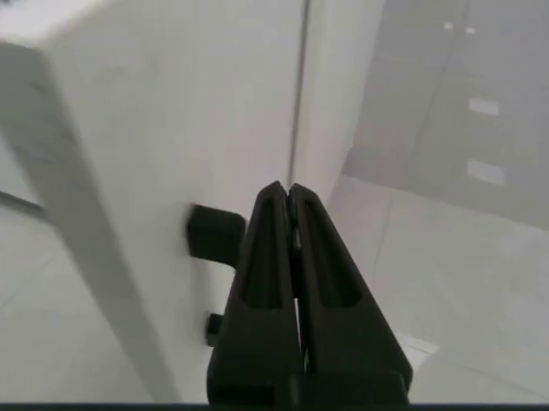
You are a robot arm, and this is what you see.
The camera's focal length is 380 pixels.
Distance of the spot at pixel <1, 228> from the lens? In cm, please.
About 96.8 centimeters from the camera.
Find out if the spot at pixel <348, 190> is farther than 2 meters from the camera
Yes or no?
no
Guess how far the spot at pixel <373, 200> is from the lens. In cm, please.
Looks like 101.1 centimeters.
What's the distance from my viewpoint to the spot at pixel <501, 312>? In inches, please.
Around 31.1 inches.
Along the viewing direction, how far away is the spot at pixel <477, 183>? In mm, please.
It's 996 millimeters away.
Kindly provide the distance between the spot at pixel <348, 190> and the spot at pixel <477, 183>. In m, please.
Around 0.330 meters, point to point.
